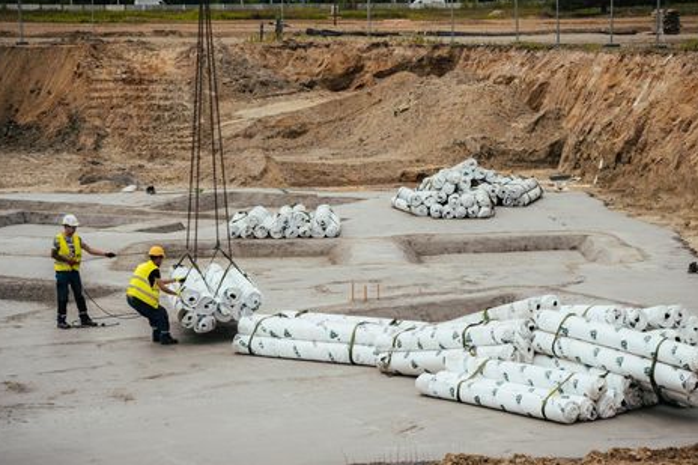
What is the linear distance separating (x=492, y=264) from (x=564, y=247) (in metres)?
2.31

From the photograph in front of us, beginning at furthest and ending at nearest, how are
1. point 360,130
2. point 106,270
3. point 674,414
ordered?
1. point 360,130
2. point 106,270
3. point 674,414

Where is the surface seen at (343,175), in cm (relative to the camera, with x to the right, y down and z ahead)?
(-15, -167, 3639)

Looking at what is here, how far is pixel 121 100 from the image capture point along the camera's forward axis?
46.3 meters

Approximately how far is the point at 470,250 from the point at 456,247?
0.95 feet

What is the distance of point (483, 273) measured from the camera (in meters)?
23.0

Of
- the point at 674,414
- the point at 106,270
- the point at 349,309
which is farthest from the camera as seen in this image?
the point at 106,270

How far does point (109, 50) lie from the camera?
48378mm

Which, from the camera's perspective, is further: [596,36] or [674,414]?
[596,36]

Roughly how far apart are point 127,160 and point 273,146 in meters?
4.91

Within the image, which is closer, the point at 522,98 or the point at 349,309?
the point at 349,309

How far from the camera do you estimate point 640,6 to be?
54304mm

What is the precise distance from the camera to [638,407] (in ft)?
47.4

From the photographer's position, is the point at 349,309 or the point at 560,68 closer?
the point at 349,309

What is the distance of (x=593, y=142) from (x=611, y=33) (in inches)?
234

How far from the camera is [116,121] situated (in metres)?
45.4

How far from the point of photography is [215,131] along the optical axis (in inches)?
1658

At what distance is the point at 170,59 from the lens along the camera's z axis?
4787 cm

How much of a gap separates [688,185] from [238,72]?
75.4 feet

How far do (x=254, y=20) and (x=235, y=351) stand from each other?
45.5 meters

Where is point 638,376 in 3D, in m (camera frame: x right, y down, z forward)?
(3.29, 1.64, 14.09)

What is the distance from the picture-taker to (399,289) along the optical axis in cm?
2128

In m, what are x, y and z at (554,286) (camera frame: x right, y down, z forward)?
(3.50, 0.92, 21.14)
